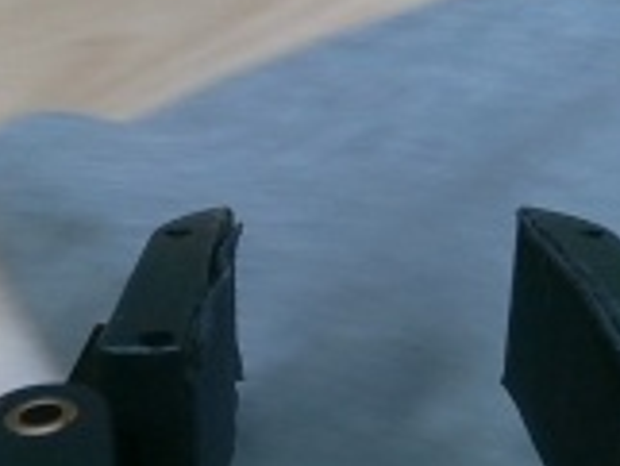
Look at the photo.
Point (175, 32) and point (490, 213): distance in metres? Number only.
0.080
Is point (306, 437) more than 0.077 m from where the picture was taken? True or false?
true
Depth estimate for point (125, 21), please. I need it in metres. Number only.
0.187
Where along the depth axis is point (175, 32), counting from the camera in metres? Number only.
0.186
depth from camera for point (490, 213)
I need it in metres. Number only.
0.162
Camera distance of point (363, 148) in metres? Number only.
0.167
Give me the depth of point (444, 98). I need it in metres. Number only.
0.176
